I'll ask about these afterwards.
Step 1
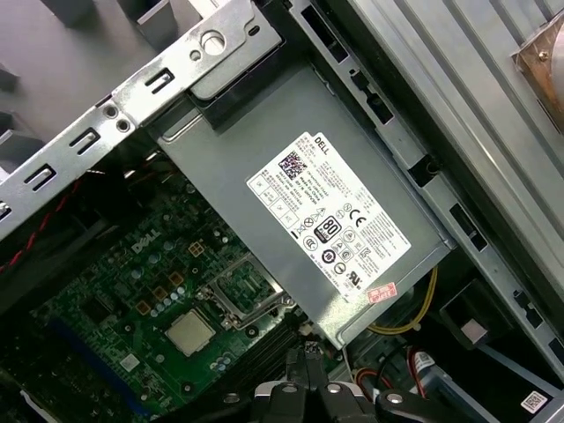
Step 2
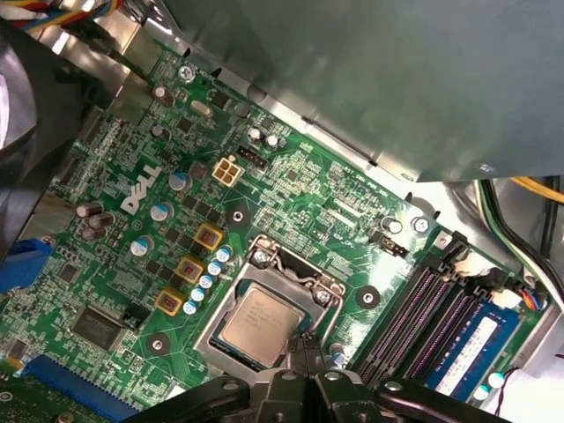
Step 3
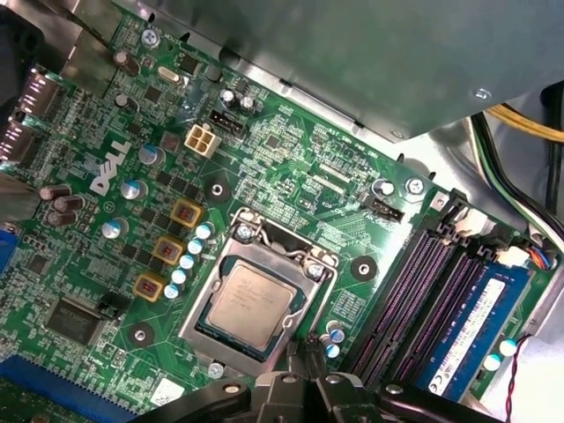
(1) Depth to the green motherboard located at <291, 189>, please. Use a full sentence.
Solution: From where the picture was taken, the green motherboard located at <291, 189> is about 6.2 in away.
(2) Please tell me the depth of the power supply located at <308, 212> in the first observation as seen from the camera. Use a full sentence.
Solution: From the lens, the power supply located at <308, 212> in the first observation is about 6.5 in away.
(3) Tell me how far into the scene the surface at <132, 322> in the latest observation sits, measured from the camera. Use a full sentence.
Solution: Seen from the camera, the surface at <132, 322> in the latest observation lies at a depth of 6.2 in.
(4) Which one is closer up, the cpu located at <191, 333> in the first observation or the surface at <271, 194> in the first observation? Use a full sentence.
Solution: Comparing the cpu located at <191, 333> in the first observation and the surface at <271, 194> in the first observation, the smaller distance from the camera belongs to the surface at <271, 194> in the first observation.
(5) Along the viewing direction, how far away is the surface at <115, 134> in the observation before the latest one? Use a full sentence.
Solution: From the look of it, the surface at <115, 134> in the observation before the latest one is 6.5 in from the camera.
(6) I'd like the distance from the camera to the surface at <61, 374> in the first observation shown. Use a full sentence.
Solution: The surface at <61, 374> in the first observation shown sits 9.9 in from the camera.
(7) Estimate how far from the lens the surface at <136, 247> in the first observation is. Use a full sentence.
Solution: The image puts the surface at <136, 247> in the first observation at a depth of 11.5 in.
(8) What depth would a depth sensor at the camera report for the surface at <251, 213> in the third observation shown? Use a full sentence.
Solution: The surface at <251, 213> in the third observation shown has a depth from the camera of 6.0 in.
